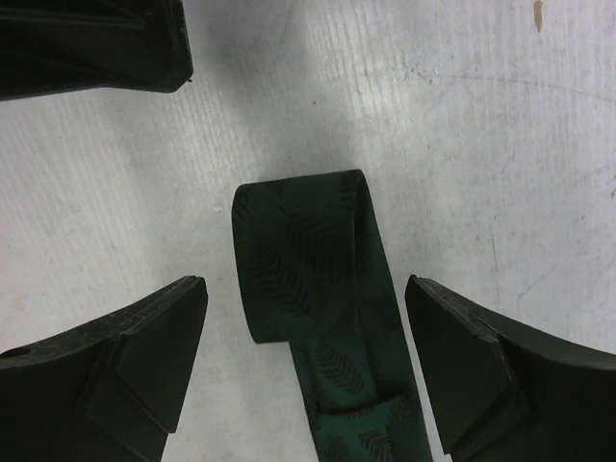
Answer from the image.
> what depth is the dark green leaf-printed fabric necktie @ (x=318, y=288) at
152 mm.
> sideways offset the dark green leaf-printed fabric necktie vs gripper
Close to 8 mm to the right.
